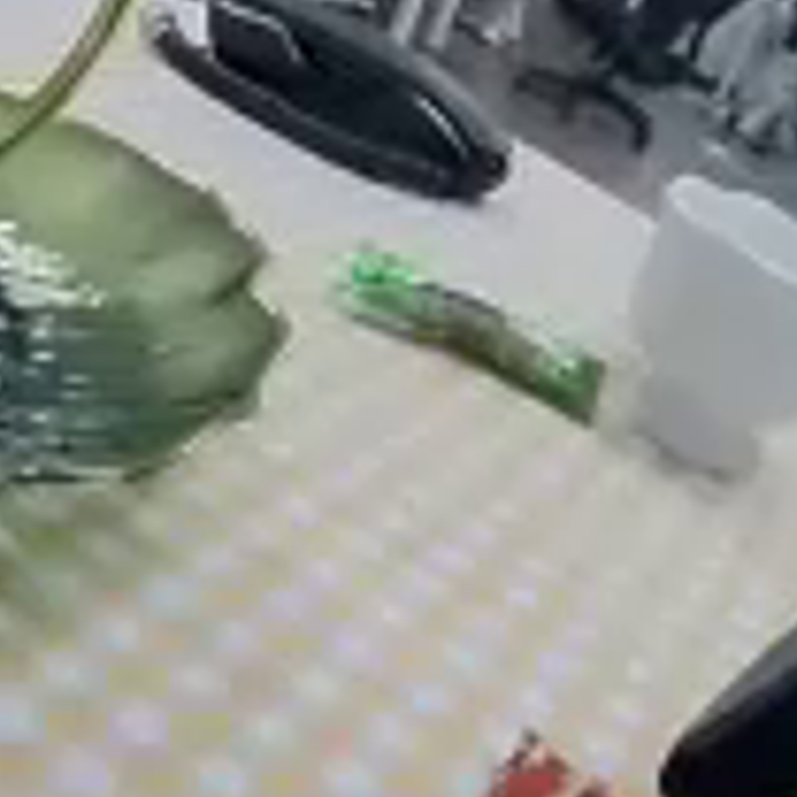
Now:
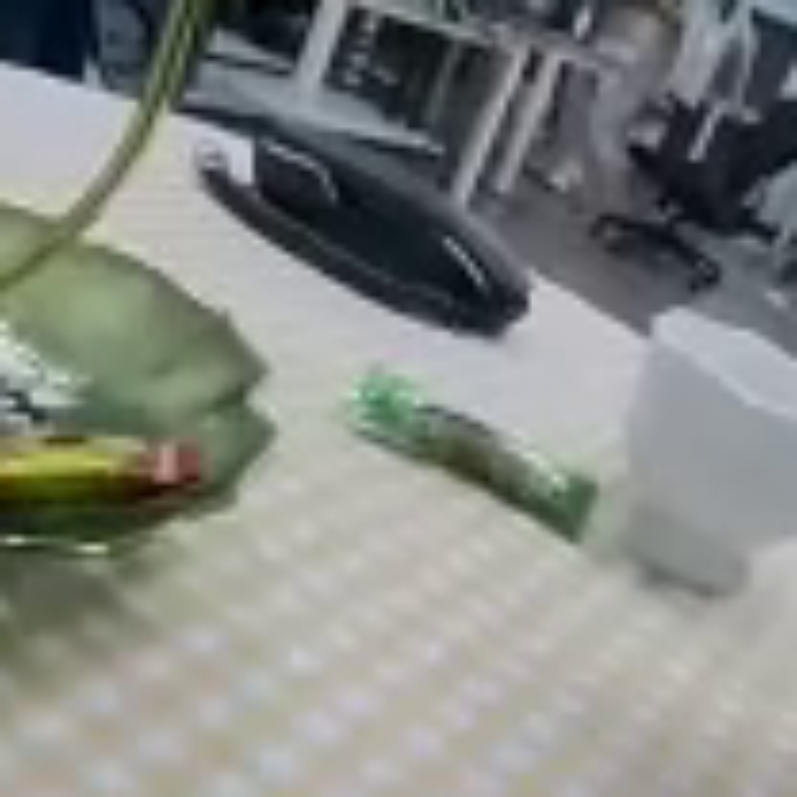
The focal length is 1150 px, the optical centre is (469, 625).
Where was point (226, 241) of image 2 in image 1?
[191, 111]
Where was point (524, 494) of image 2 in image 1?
[532, 376]
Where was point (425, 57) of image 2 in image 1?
out of view
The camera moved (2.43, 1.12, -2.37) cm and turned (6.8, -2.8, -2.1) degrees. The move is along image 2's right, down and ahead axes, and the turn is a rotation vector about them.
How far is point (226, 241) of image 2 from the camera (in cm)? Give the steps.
In image 1: (191, 111)
Lens distortion: too large to triangulate
Estimated depth ~ 60.9 cm
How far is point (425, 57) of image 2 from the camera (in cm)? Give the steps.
In image 1: out of view, so can't triangulate
Estimated depth ~ 428.9 cm
